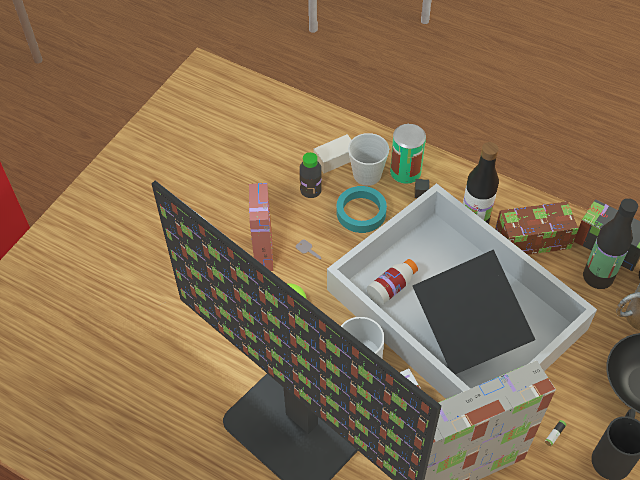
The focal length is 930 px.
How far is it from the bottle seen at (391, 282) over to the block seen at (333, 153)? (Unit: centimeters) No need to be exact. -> about 34 centimetres
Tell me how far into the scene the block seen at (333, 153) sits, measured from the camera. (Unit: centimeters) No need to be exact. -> about 196 centimetres
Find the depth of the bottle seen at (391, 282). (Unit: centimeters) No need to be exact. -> about 176 centimetres
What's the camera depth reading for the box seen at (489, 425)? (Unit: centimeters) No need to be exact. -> about 139 centimetres
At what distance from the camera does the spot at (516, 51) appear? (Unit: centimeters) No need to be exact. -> about 307 centimetres
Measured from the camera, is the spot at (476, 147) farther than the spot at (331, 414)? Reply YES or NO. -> YES
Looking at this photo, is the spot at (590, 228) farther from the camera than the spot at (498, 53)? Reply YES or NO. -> NO
